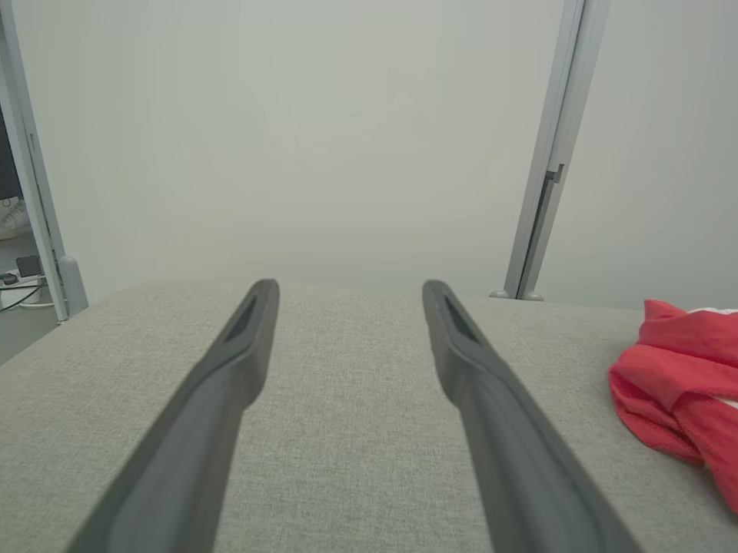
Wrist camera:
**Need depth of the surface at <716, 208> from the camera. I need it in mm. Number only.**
682

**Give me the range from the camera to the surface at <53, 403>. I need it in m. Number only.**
0.281

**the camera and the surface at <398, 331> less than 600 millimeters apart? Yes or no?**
Yes

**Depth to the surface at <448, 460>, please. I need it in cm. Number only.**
24.9

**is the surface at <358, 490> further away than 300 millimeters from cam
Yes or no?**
No

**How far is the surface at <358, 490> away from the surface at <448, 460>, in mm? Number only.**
63

